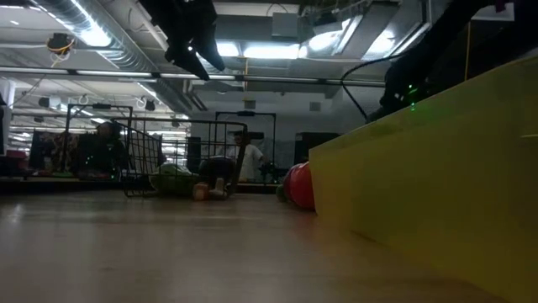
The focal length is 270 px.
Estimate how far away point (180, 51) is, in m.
0.57
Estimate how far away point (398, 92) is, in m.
0.58
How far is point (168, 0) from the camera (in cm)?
48.4
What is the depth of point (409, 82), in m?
0.56
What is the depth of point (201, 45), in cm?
48.6
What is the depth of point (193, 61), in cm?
58.0
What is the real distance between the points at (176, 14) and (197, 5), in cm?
4.9
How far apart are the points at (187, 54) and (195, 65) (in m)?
0.03
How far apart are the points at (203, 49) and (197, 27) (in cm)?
4.7
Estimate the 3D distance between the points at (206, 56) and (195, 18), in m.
0.07
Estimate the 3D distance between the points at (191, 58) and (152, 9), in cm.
11.6
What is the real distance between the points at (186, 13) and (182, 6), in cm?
1.4
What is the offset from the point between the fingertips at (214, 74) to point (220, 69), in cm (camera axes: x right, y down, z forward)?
1.9, 0.2, -4.0
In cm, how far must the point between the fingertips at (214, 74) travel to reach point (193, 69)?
5.4
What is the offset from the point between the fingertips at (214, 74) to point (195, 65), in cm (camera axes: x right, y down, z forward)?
-4.5, -2.6, 2.2
